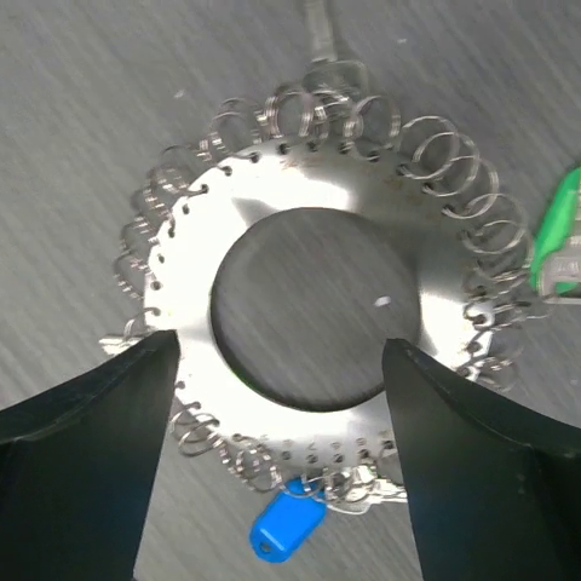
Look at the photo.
<question>As the frame is displayed, does the green-capped key at x=559, y=218 sit down or up from the blue-capped key at x=291, y=519?
a) down
b) up</question>
<answer>b</answer>
<question>I'm curious, is the blue-capped key at x=291, y=519 narrower than 2 inches?
a) No
b) Yes</question>
<answer>b</answer>
<question>Looking at this image, is the blue-capped key at x=291, y=519 placed to the right or the left of the green-capped key at x=559, y=218?
a) right
b) left</question>
<answer>b</answer>
